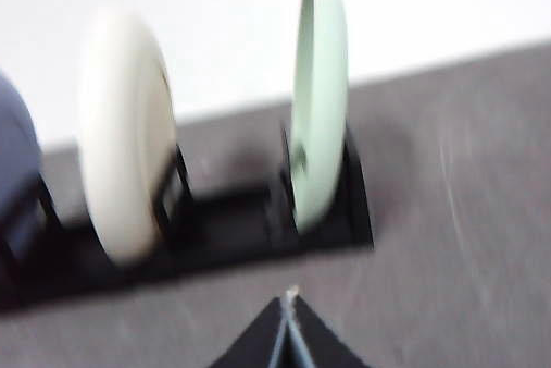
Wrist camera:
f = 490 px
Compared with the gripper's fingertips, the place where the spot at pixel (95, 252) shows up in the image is higher.
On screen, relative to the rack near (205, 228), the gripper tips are lower.
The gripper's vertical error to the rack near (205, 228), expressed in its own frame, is 0.112 m down.
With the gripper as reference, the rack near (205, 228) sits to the left.
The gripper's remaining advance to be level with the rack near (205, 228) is 0.323 m.
